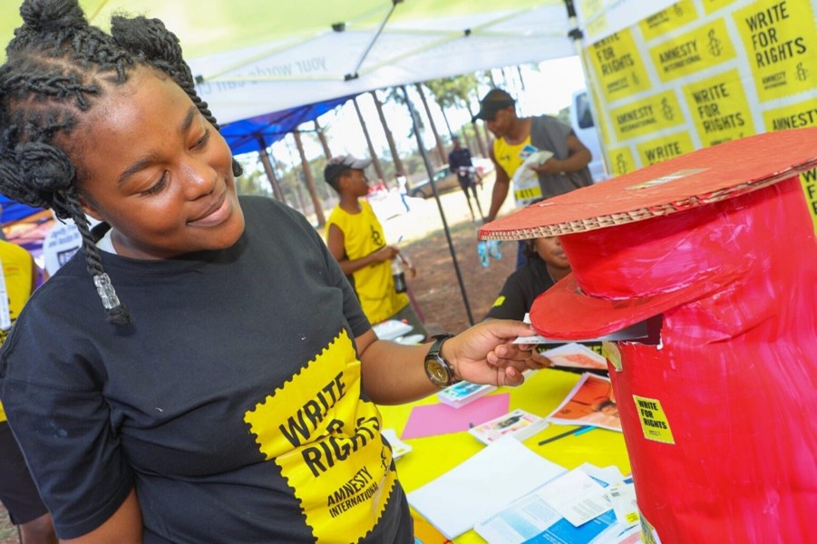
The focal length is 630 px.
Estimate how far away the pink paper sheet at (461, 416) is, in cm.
199.5
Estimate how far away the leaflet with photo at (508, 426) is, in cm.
178.4
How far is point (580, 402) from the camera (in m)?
1.758
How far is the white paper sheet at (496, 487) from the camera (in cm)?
153.3
